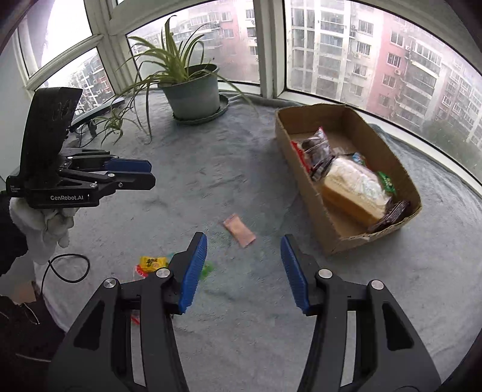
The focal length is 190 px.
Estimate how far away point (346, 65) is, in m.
0.31
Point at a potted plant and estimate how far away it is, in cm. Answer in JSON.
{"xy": [189, 87], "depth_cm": 33.6}
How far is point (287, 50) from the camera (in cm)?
35.1
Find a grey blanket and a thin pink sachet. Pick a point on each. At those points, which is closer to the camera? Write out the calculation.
Grey blanket: at (243, 335), depth ≈ 16.7 cm
Thin pink sachet: at (233, 223), depth ≈ 25.5 cm
Comparison: 16.7 < 25.5
Answer: grey blanket
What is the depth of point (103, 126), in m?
0.53
